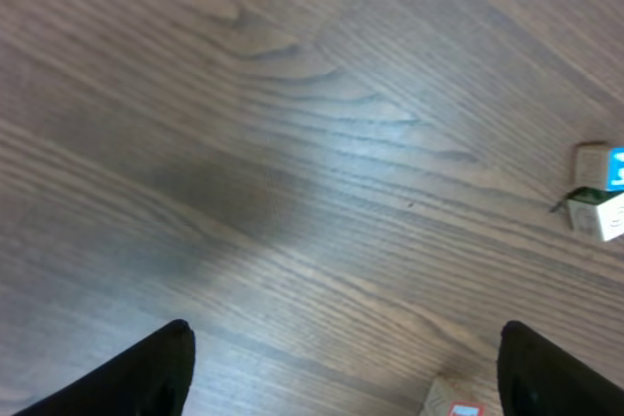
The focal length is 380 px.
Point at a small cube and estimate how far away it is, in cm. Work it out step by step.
Position in the image: (610, 166)
Edges: (610, 191), (611, 147)
Apparent size = √((611 - 610)² + (191 - 147)²) = 44 px
Real size ≈ 3.1 cm
Distance from the camera = focal length · real size / apparent size = 380 · 3.1 / 44 = 26.8 cm
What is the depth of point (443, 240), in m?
0.282
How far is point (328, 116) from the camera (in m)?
0.246
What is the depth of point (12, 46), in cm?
20.5
